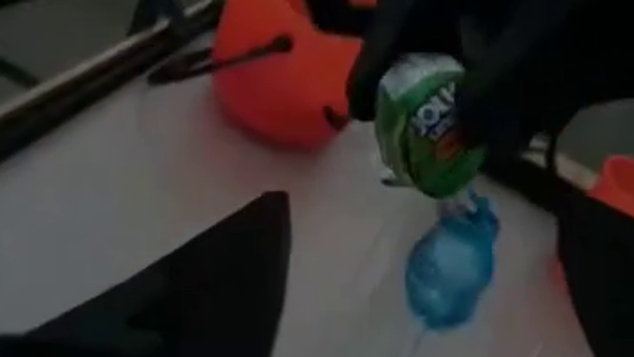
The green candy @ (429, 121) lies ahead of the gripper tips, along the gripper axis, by 2.7 centimetres.
